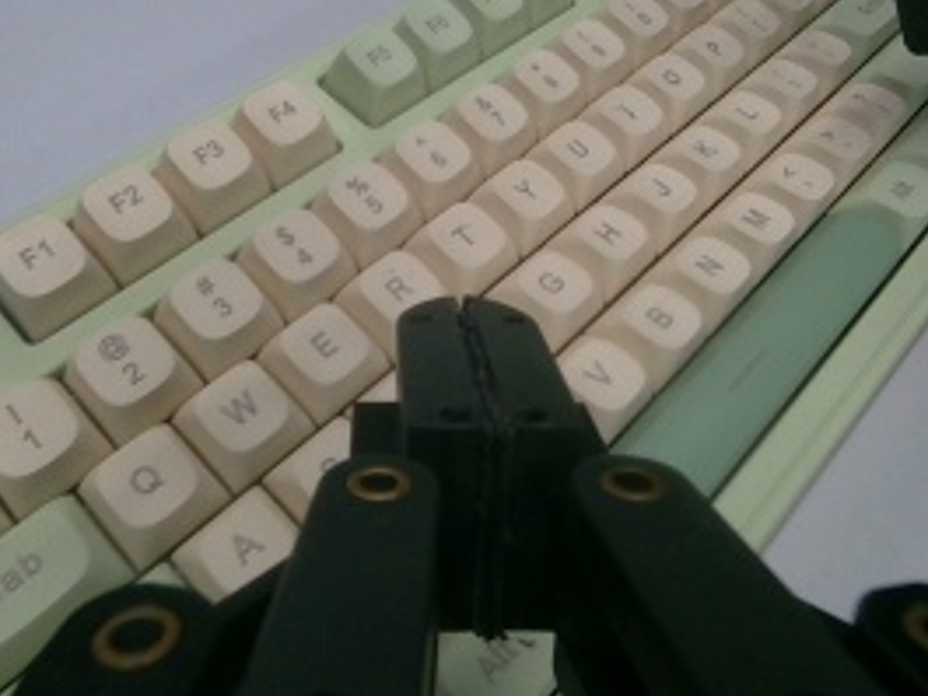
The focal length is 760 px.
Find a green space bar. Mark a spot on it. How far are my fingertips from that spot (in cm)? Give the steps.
Where the fingertips would meet: pixel (443, 369), depth ~ 11.4 cm
Green space bar: pixel (719, 400), depth ~ 13.8 cm
Ahead = object depth - fingertip depth = 13.8 - 11.4 = 2.4 cm
Right of the fingertips ~ 5.2 cm
Down from the fingertips ~ 0.7 cm
Distance = sqrt(ahead**2 + right**2 + down**2) = sqrt(2.4**2 + 5.2**2 + 0.7**2) = 5.8 cm
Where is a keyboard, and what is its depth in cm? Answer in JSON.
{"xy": [639, 141], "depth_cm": 17.4}
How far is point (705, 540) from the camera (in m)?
0.060
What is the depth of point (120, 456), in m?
0.123
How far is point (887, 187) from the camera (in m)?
0.172
